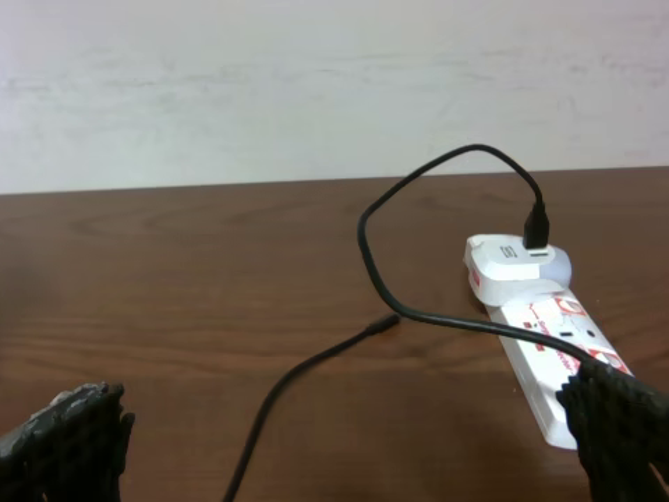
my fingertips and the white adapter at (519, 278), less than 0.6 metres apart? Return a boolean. True
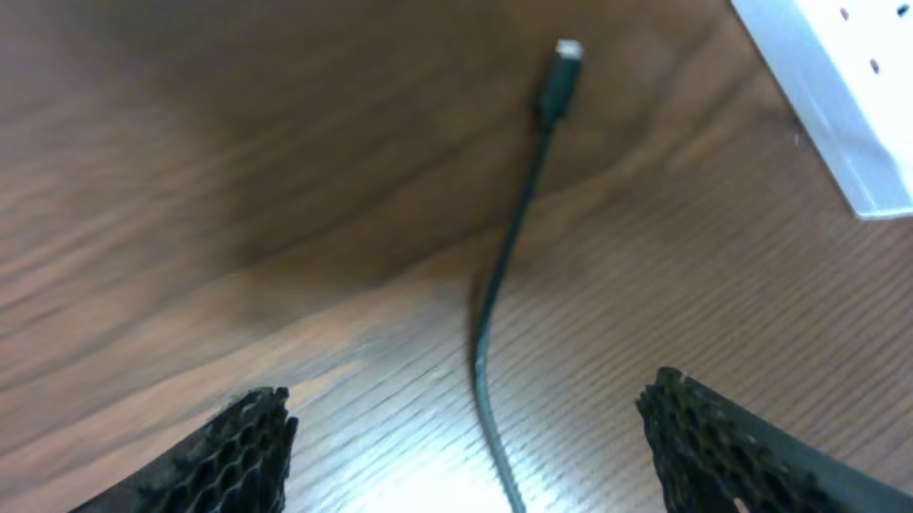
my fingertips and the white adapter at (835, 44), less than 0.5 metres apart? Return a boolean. True
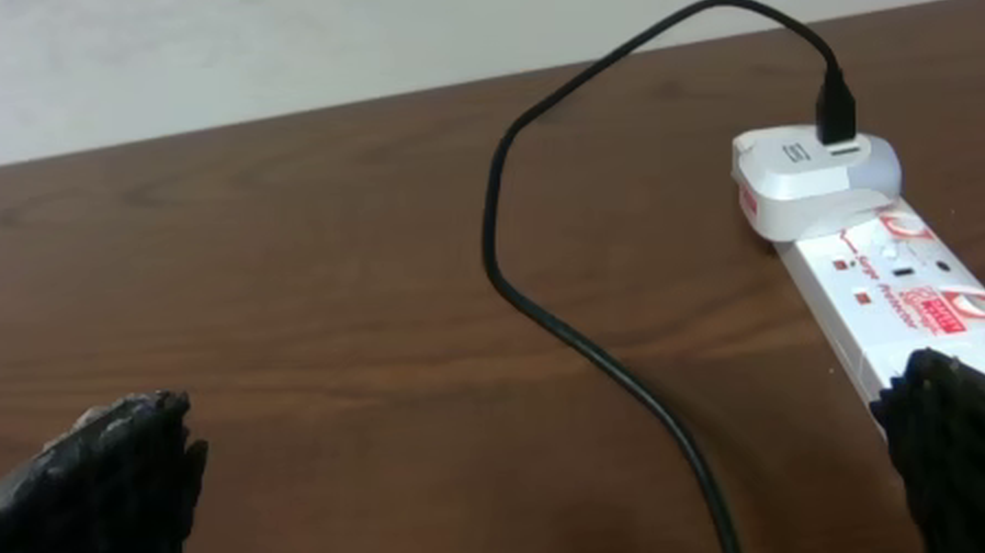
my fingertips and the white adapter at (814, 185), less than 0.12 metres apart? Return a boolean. False
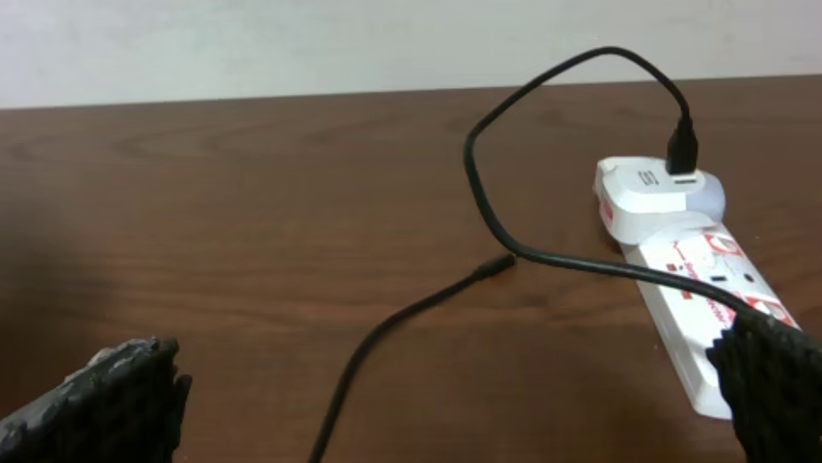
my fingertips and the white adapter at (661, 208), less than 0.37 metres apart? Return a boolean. True
